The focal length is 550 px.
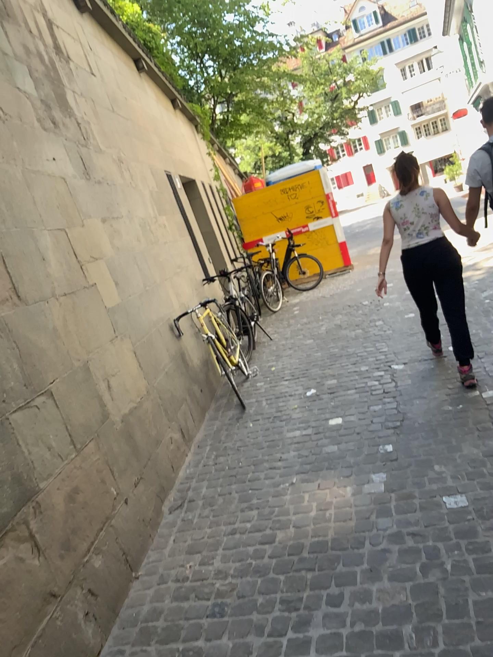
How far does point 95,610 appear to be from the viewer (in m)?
2.21

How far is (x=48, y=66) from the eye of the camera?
150 inches

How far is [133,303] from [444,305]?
2165 mm

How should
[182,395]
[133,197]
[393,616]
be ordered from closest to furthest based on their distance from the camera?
[393,616]
[182,395]
[133,197]

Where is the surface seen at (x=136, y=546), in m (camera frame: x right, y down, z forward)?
(-0.55, 1.08, 2.70)

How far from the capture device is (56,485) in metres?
2.26

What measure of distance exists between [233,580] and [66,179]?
2.46 meters

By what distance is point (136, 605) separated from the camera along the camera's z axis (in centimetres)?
237

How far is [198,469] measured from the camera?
3.61 m

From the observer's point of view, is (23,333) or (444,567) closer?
(444,567)

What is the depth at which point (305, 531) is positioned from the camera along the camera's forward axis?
8.48 feet

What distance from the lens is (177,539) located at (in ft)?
9.27

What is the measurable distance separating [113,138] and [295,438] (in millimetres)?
3048

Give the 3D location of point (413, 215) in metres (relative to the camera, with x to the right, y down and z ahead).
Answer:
(1.16, -0.77, 3.84)

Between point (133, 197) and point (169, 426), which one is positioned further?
point (133, 197)

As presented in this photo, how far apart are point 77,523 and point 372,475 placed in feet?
4.99

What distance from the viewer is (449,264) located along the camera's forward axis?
12.4ft

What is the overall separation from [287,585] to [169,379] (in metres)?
2.08

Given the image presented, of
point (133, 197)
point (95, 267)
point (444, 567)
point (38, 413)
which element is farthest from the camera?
point (133, 197)

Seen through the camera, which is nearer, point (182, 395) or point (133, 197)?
point (182, 395)

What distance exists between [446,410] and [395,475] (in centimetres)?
84

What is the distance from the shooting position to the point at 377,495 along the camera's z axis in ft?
8.95

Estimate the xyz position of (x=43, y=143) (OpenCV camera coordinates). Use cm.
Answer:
(-118, -106, 319)
